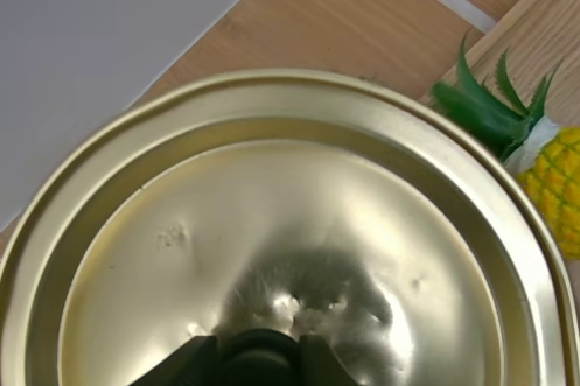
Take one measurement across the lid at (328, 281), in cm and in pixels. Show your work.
Actual span ≈ 16.4 cm
Endpoints: (11, 239), (575, 315)
Apparent span = √((575 − 11)² + (315 − 239)²) = 569 px
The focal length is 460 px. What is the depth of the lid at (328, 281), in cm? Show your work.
Depth = focal length × actual span ÷ apparent span = 460 × 16.4 ÷ 569 = 13.3 cm
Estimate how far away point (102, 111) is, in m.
0.301
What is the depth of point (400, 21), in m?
0.298
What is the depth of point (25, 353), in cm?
13.5
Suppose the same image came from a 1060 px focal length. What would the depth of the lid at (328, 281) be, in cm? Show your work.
Depth = focal length × actual span ÷ apparent span = 1060 × 16.4 ÷ 569 = 30.6 cm
